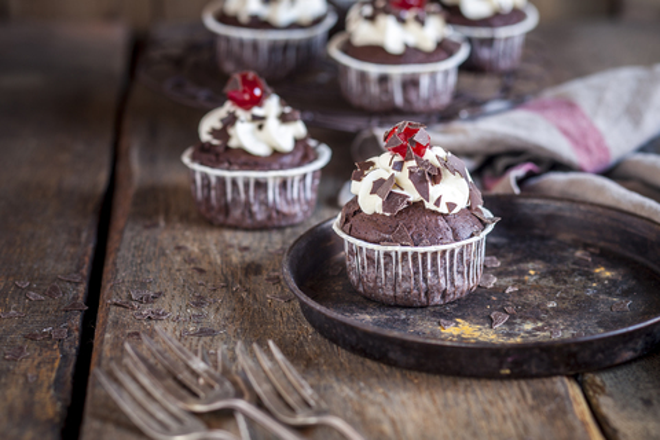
<question>How wide should I open the fingers to get around the glazed cherry on cream near (246, 90)? [millimetres] Digits only.</question>
<answer>22</answer>
<question>How wide should I open the fingers to get around the chocolate cupcake near (414, 224)? [millimetres] Digits only.</question>
<answer>73</answer>
<question>which is larger the frosting swirl near (414, 176) or the rustic metal tray near (319, 87)</question>
<answer>rustic metal tray</answer>
<question>For this image, determine the depth of the paper cupcake liner near (414, 270). [millimetres] Digits only.</question>
<answer>522</answer>
<question>Compute the norm of the vector from the paper cupcake liner near (414, 270) to the chocolate cupcake near (414, 224). [millimetres] Digits only.</question>
<answer>20</answer>
